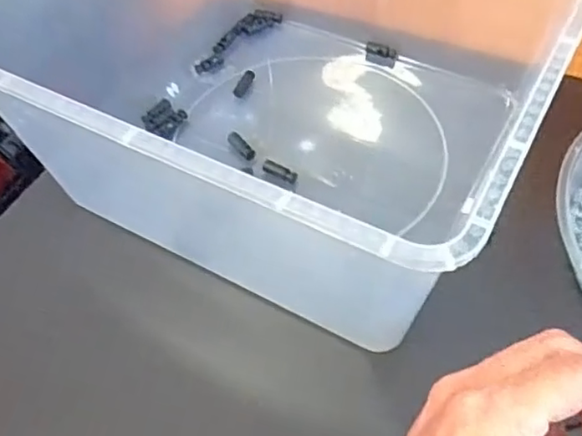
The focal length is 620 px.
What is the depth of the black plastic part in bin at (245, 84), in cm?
48.7
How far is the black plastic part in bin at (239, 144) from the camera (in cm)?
44.4
